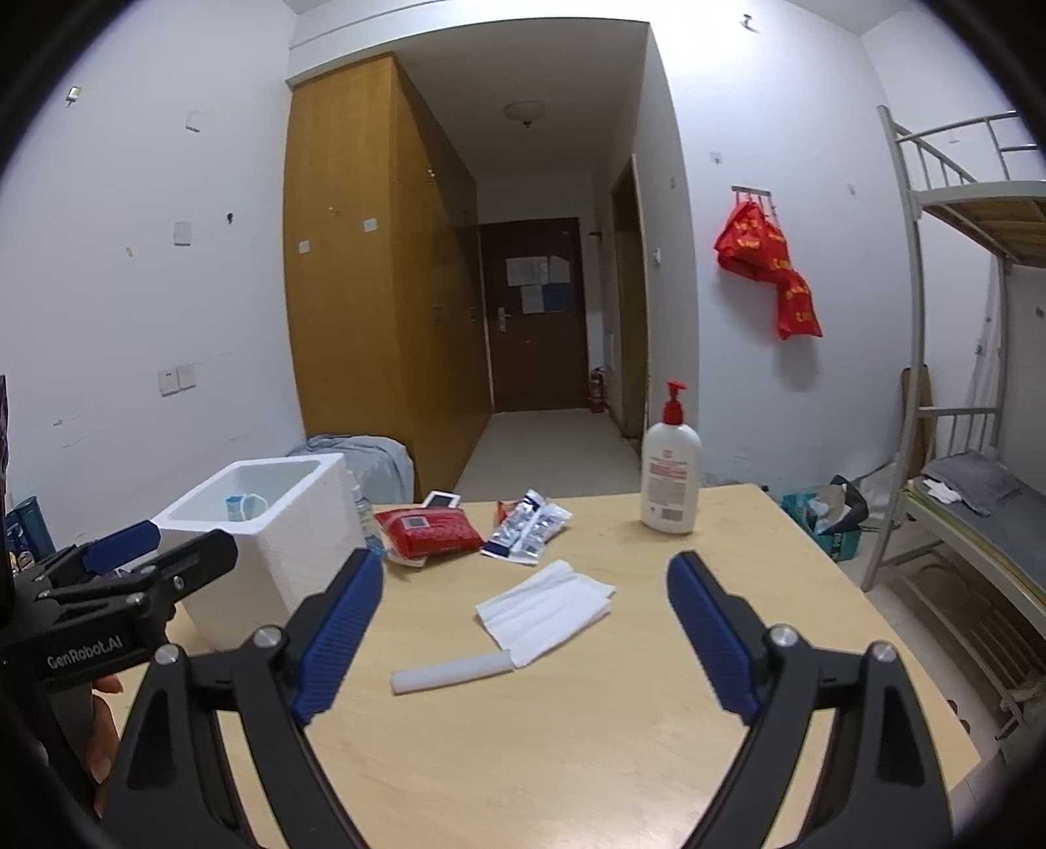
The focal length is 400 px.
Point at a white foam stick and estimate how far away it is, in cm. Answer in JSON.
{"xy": [452, 673], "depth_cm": 30.4}
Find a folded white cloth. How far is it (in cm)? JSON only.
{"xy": [546, 608], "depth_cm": 38.3}
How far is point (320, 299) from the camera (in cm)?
161.8
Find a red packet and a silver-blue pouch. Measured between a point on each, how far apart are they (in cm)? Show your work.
Red packet: pixel (429, 531), depth ≈ 47.1 cm
Silver-blue pouch: pixel (535, 528), depth ≈ 51.8 cm
Difference in the image plane ≈ 13.0 cm
Depth difference = 51.8 − 47.1 = 4.7 cm
Straight-line distance = √(difference in the image plane² + depth difference²) = √(13.0² + 4.7²) = 13.8 cm
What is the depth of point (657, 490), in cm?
49.7
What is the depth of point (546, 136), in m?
2.57
